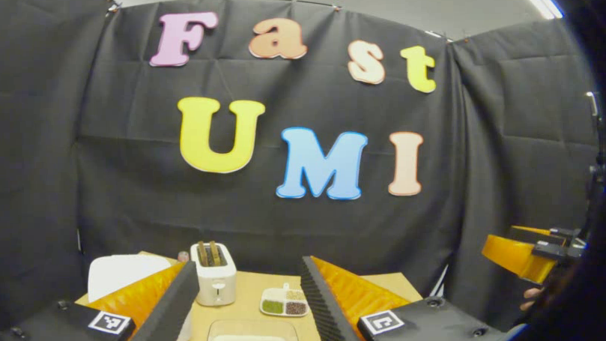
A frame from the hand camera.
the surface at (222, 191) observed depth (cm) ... 93
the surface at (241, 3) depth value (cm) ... 88
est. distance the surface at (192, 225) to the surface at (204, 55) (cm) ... 85
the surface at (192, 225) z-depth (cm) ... 91
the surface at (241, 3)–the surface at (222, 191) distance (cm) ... 104
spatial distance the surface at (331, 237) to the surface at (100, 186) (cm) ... 107
